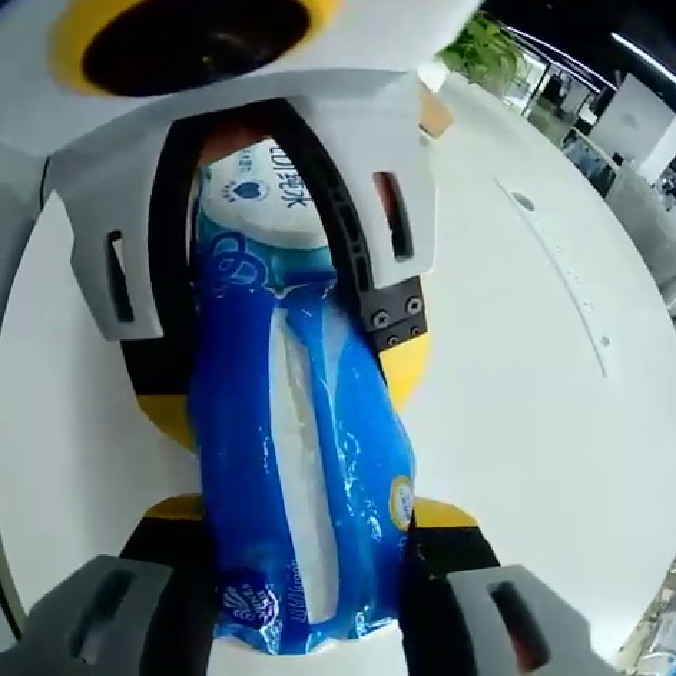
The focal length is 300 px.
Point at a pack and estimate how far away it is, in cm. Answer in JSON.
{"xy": [295, 418], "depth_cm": 8.2}
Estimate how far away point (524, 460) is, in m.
0.164
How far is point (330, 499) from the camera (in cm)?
7.5
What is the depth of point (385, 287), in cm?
8.6
